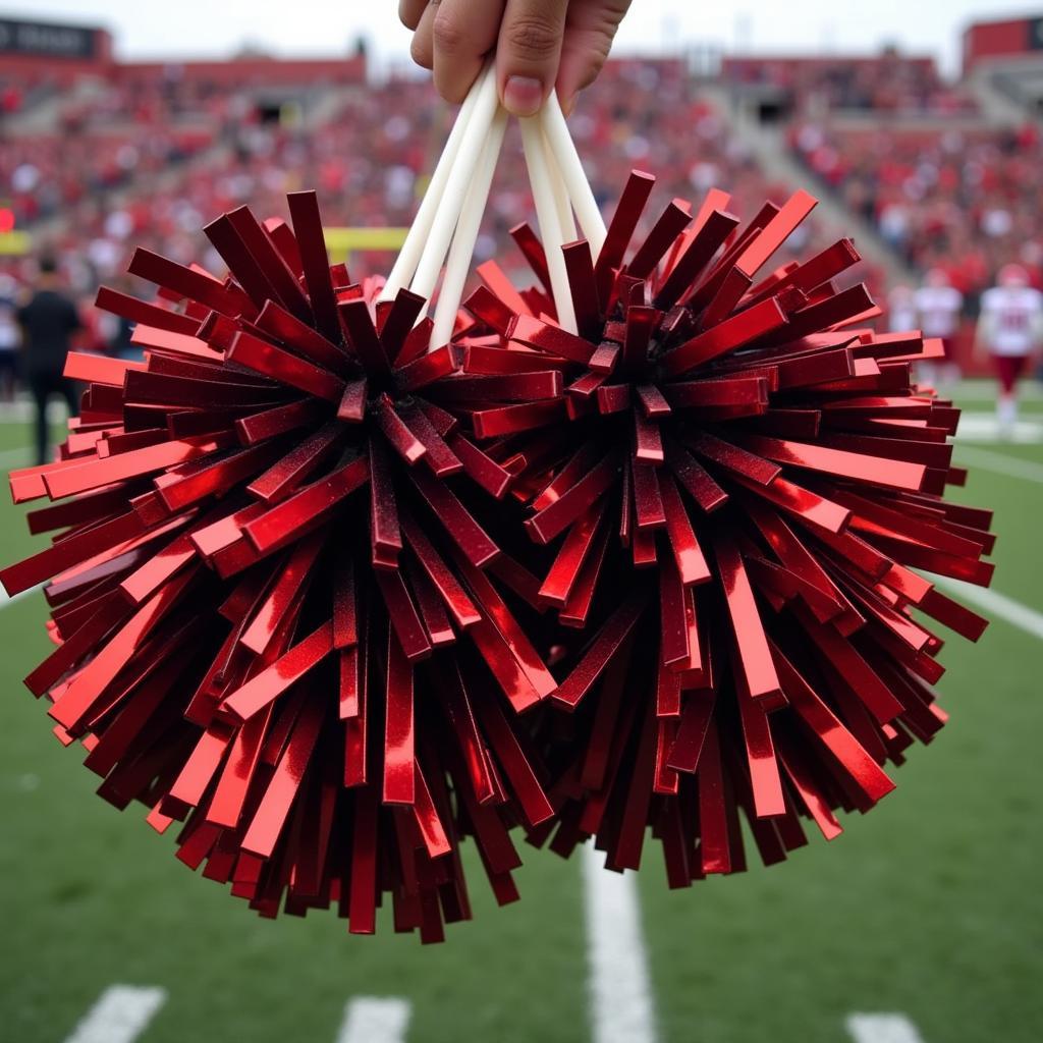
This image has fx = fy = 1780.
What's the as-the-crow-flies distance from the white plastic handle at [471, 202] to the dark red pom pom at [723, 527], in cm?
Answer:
About 16.1 cm.
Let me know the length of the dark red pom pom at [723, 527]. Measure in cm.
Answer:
Somewhere around 26.9 cm.
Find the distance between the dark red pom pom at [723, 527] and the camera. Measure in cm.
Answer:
Approximately 69.0 cm.
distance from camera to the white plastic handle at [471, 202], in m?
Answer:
The depth is 0.697 m.
